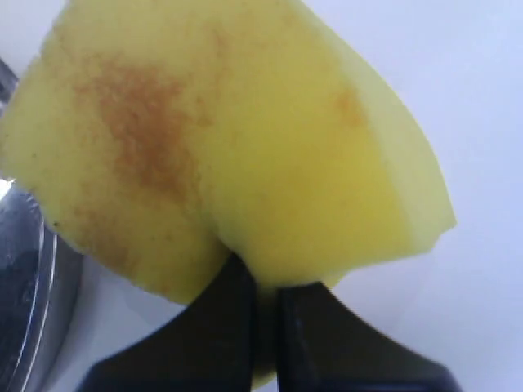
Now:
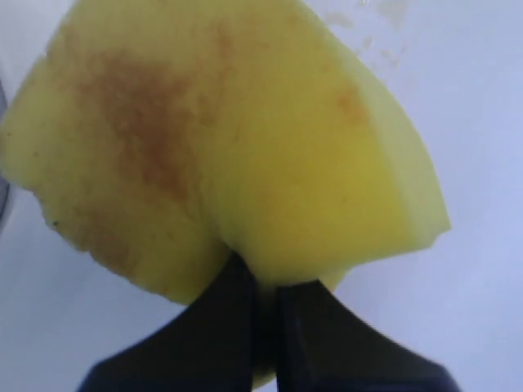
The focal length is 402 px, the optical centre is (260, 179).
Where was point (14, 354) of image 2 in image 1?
out of view
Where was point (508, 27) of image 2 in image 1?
out of view
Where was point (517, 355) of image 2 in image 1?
out of view
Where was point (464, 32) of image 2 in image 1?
out of view
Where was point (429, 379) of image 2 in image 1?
on the gripper
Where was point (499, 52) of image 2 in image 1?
out of view
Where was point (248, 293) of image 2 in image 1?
on the gripper
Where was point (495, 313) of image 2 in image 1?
out of view
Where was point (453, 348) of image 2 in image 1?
out of view
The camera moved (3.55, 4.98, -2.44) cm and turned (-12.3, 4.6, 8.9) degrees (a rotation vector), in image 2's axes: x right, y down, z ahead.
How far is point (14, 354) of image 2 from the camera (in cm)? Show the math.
In image 1: out of view, so can't triangulate
Depth by eye ≈ 26.0 cm
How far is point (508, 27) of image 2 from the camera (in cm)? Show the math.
In image 1: out of view, so can't triangulate
Depth by eye ≈ 16.4 cm
